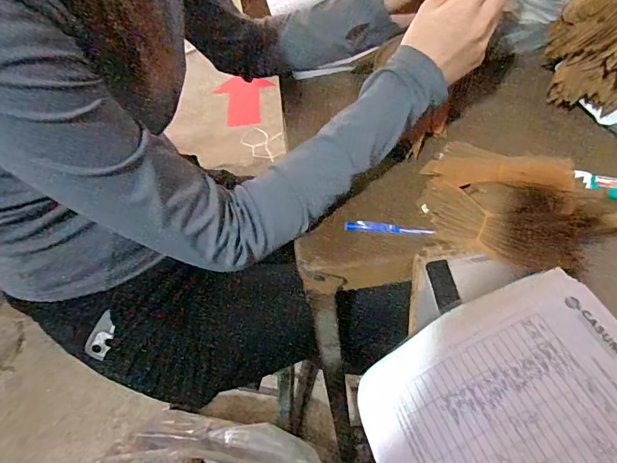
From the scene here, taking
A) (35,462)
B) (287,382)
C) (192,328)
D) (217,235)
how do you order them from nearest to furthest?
(217,235) < (192,328) < (287,382) < (35,462)

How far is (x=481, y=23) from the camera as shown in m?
0.386

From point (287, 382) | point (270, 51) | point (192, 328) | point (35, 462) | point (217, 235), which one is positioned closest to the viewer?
point (217, 235)

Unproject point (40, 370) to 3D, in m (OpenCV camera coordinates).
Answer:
(-0.730, 0.381, 1.249)

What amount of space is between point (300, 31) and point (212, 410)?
89.7cm

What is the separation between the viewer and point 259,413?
1.122 meters

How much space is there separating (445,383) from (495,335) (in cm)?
5.4

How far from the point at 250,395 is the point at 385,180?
831 mm

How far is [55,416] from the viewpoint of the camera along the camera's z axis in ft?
3.768

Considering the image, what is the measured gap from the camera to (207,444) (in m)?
0.845

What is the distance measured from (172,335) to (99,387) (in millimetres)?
765

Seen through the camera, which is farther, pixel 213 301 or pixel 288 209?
pixel 213 301

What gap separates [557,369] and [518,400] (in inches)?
1.44

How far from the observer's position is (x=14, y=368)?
50.44 inches

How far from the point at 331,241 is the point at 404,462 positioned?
0.202 metres

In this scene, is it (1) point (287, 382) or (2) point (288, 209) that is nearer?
(2) point (288, 209)

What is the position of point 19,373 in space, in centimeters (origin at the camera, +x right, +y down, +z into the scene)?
(-79.4, 39.2, 126.2)

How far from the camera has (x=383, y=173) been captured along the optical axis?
48.6cm

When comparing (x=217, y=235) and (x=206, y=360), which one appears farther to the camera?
(x=206, y=360)

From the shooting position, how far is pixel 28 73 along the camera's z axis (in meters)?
0.261

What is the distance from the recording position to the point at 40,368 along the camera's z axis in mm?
1257

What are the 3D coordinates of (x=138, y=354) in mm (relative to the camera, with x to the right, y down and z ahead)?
(-210, 153, 558)

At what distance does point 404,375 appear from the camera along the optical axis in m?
0.344
